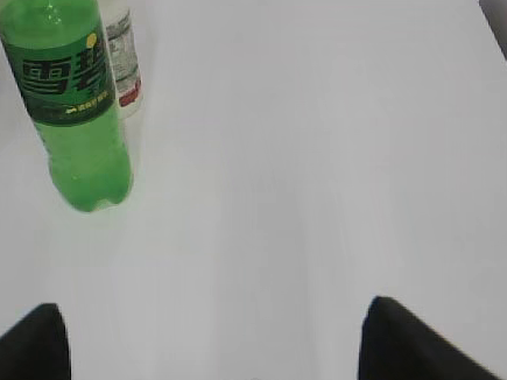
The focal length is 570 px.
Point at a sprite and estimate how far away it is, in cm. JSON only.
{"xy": [46, 8], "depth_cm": 30.2}
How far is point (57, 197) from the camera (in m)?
0.435
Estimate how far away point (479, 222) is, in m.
0.409
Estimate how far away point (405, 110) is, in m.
0.479
